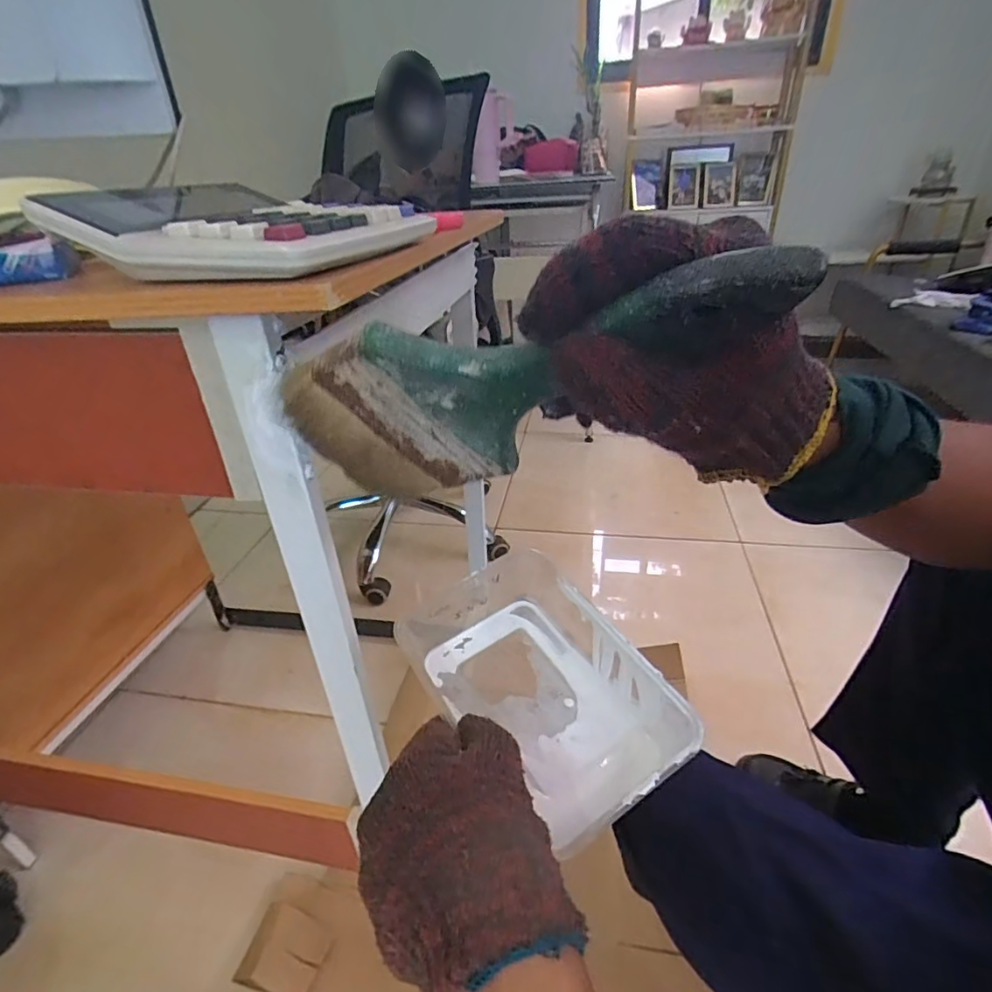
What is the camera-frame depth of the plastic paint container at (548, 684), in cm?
35.0
